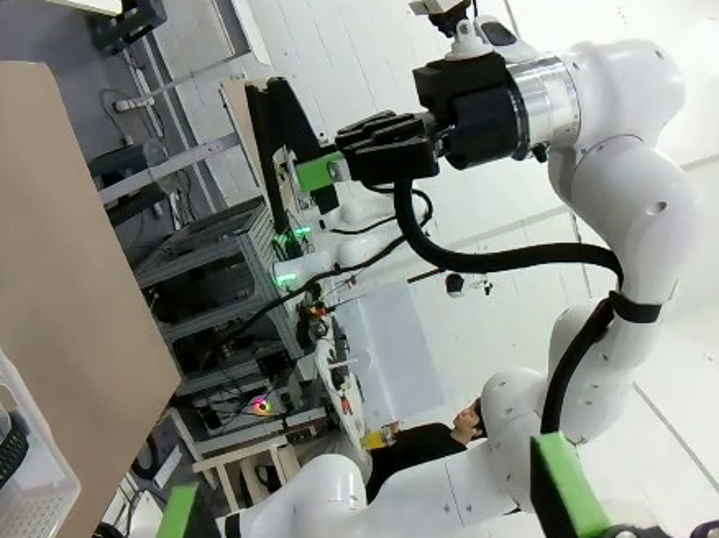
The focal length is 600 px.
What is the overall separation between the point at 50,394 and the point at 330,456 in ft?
1.408

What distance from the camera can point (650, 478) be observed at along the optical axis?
317.2 centimetres

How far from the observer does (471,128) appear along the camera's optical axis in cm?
44.5

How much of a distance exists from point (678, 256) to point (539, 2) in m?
3.916

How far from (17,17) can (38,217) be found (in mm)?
2182

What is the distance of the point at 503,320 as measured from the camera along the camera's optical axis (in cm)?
450.5

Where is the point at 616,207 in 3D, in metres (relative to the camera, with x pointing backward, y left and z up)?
(-0.467, -0.214, 0.053)

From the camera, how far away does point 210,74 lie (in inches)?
146.80

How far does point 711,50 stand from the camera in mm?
3025

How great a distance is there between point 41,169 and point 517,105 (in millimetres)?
658

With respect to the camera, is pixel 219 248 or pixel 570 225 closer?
pixel 219 248

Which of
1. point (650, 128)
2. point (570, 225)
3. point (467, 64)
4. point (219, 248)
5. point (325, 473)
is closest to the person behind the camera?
point (467, 64)

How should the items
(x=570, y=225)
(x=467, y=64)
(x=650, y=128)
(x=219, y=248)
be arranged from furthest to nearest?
1. (x=570, y=225)
2. (x=219, y=248)
3. (x=650, y=128)
4. (x=467, y=64)

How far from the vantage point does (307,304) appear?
9.104ft

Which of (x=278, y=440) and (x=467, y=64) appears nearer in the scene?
(x=467, y=64)

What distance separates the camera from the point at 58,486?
51.6 centimetres

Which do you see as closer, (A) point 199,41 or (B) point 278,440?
(B) point 278,440

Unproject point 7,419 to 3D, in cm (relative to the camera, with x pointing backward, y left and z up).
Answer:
(-47.0, 32.4, -13.4)

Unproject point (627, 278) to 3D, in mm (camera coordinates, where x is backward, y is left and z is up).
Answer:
(-479, -231, -6)

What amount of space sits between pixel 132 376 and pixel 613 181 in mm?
716

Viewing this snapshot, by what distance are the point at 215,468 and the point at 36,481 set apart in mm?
2489

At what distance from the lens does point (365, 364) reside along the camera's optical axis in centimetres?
269.3

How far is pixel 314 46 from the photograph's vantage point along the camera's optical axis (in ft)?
12.860
